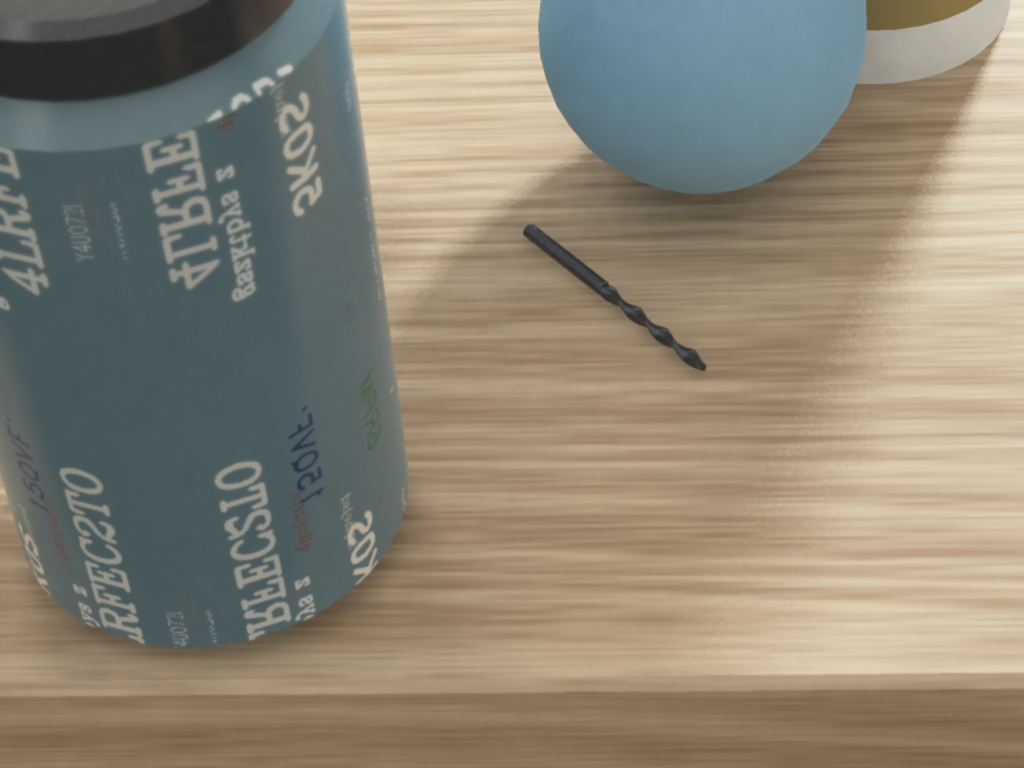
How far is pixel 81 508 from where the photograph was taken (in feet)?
1.43

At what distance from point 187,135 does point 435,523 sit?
0.13m

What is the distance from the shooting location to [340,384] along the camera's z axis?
1.413 ft

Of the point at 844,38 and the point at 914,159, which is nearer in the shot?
the point at 844,38

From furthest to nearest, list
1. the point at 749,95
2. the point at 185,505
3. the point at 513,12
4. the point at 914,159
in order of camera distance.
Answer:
the point at 513,12 → the point at 914,159 → the point at 749,95 → the point at 185,505

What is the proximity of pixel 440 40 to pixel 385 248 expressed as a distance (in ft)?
0.22

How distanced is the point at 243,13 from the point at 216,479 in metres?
0.09

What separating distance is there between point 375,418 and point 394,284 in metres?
0.08

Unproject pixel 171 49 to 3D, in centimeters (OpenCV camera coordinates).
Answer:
(-4.9, -4.8, 36.6)

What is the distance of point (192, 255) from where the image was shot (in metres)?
0.39

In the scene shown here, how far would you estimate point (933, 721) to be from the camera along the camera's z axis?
458 millimetres

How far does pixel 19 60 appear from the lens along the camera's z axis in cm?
36.4

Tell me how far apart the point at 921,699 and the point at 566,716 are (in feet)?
0.21

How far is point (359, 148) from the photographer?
0.41 metres

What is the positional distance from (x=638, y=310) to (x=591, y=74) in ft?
0.16

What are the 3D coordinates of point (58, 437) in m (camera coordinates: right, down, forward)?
(-0.074, 0.009, 0.422)

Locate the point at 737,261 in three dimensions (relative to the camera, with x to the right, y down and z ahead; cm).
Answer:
(4.6, -2.5, 52.5)

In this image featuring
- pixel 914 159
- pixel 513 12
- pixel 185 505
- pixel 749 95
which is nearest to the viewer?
pixel 185 505

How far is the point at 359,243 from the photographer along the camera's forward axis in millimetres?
421

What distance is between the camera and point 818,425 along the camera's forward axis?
49.3 cm

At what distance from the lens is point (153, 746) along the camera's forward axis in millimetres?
472

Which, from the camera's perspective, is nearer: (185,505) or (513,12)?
(185,505)

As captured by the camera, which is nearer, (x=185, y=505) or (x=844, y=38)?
(x=185, y=505)
